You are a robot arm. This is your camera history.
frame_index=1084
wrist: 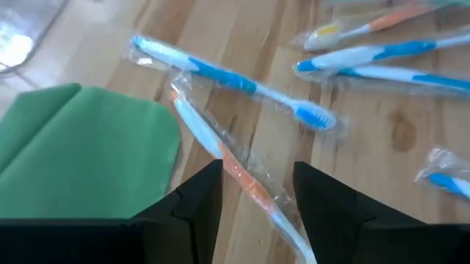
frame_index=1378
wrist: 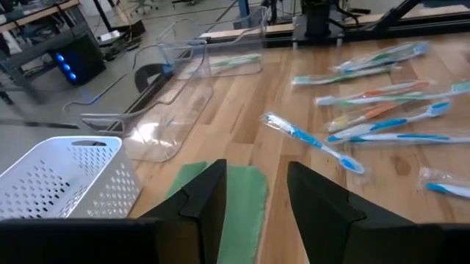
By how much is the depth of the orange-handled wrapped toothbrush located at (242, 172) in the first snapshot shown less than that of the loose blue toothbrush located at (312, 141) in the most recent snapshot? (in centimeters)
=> 21.0
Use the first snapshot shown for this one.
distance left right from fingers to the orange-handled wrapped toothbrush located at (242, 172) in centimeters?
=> left 0.5
